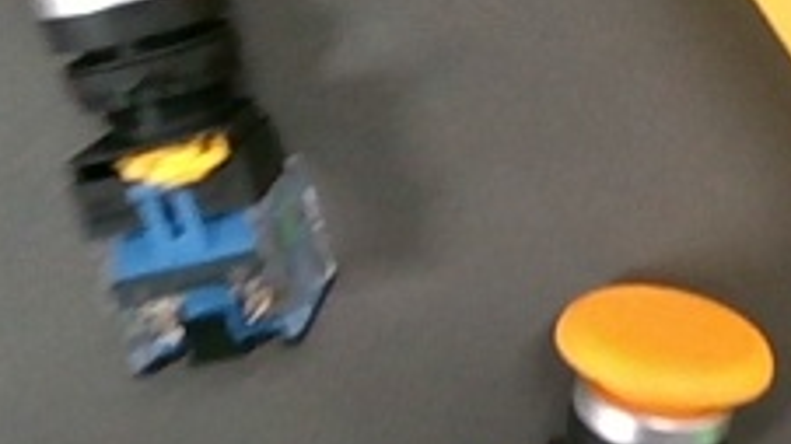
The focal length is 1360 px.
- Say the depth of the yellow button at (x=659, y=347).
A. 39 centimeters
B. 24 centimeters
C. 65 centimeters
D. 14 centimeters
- B. 24 centimeters
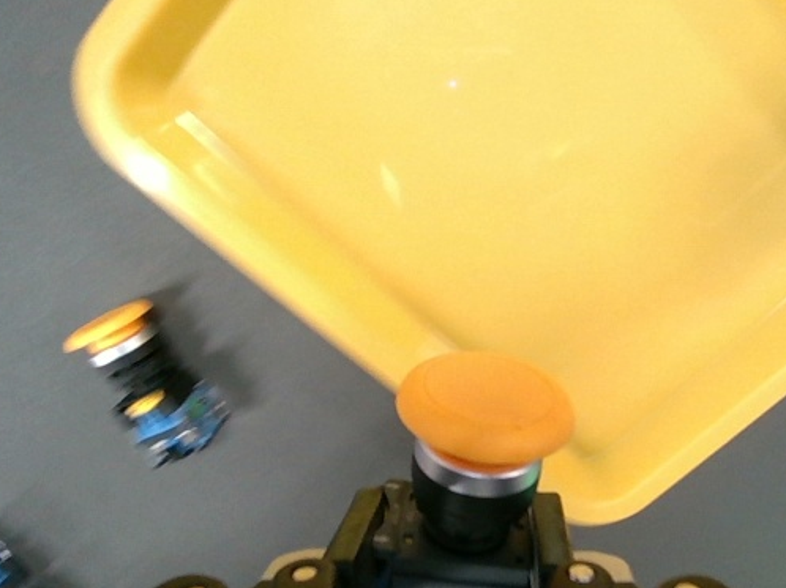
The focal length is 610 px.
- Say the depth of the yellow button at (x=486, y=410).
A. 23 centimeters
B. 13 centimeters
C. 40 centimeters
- B. 13 centimeters
